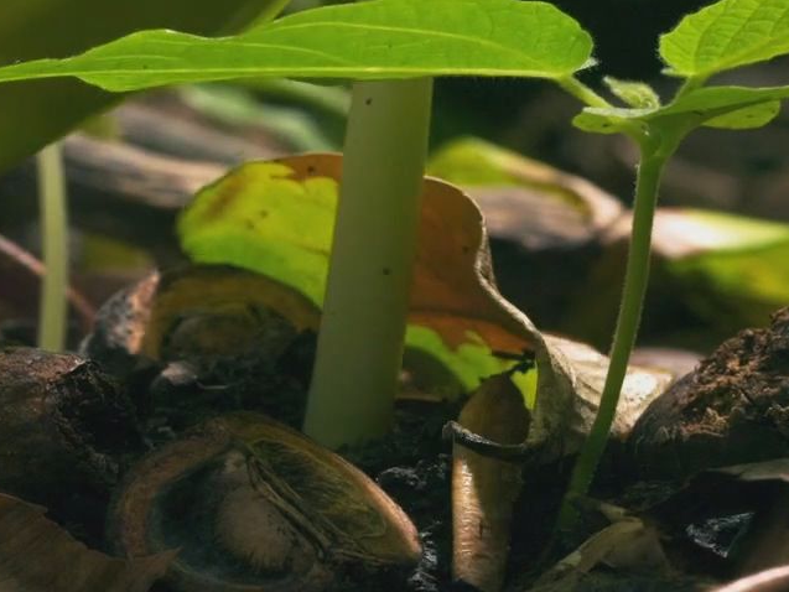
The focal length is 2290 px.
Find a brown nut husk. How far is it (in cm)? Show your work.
Pixel: (198, 316)
Endpoints: (87, 338), (316, 304)
Apparent span = sqrt((316 - 87)^2 + (338 - 304)^2) = 232 px
Real span: about 3.4 cm
Distance from the camera = focal length * real span / apparent span = 2290 * 3.4 / 232 = 33.6 cm
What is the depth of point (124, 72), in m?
0.25
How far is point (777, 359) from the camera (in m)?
0.27
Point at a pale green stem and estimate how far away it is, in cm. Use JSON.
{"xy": [367, 171], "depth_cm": 29.1}
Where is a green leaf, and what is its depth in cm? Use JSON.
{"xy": [333, 48], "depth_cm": 24.8}
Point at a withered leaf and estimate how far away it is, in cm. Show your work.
Pixel: (441, 281)
Endpoints: (214, 182), (643, 405)
Apparent span = sqrt((643 - 214)^2 + (405 - 182)^2) = 483 px
Real span: about 6.6 cm
Distance from the camera = focal length * real span / apparent span = 2290 * 6.6 / 483 = 31.3 cm
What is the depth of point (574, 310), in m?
0.44
